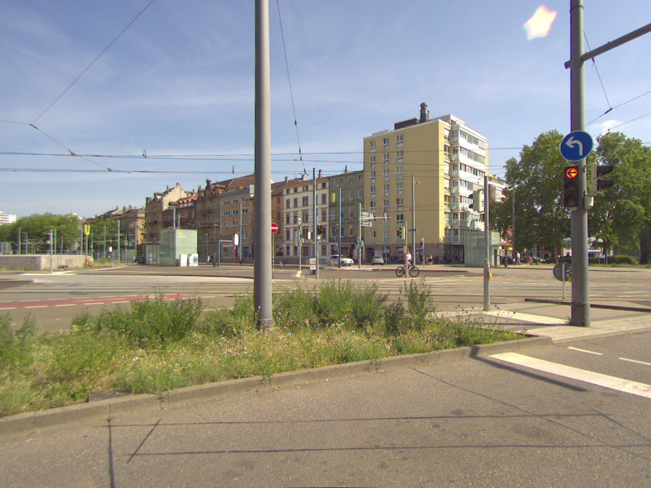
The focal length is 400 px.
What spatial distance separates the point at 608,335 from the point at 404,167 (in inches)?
2543

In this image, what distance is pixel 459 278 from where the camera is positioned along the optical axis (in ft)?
71.6

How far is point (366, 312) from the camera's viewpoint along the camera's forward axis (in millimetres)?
7141

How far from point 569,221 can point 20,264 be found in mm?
71316

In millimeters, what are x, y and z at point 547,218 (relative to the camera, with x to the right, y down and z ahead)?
(34365, -3740, 61499)

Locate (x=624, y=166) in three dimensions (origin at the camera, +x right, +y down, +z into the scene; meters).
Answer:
(42.63, -10.55, 56.28)

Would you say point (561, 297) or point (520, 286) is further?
point (520, 286)

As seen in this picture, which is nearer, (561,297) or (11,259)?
(561,297)

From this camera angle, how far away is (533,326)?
757 centimetres

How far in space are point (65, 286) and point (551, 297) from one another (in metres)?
18.2

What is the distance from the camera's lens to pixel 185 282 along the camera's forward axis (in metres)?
19.2

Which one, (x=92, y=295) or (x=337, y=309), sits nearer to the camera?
(x=337, y=309)

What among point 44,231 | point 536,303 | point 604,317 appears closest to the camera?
point 604,317

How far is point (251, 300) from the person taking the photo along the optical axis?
632cm

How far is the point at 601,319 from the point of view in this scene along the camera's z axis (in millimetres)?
8356

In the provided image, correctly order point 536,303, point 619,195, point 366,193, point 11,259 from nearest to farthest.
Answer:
point 536,303 < point 11,259 < point 619,195 < point 366,193

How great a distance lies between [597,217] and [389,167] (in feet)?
109

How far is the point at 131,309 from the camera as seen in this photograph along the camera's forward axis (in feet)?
20.3

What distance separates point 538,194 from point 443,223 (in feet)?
48.5

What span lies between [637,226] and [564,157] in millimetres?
76126

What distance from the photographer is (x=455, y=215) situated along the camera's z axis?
67.7 m

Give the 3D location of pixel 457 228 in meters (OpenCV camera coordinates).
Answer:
(22.35, -2.45, 67.54)

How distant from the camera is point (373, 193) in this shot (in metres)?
73.8
